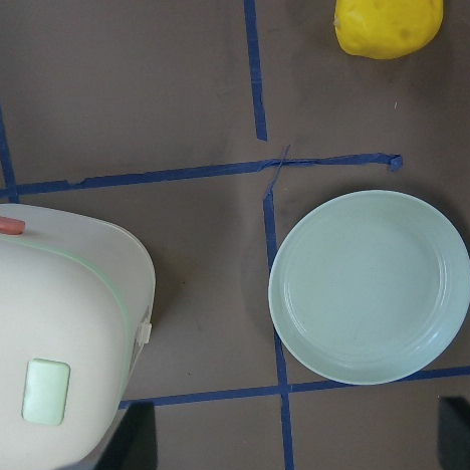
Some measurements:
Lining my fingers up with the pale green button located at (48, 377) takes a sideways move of 14.5cm to the left.
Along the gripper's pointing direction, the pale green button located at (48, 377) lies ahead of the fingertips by 13.0cm.
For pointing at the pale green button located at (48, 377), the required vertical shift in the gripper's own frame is down.
